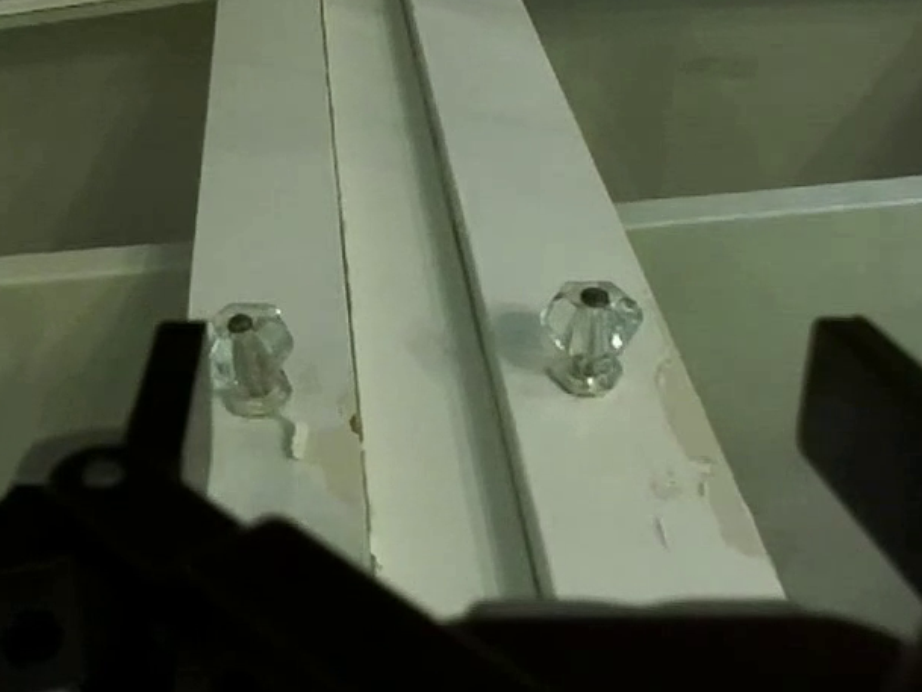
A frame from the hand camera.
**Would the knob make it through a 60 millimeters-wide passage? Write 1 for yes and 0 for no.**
1

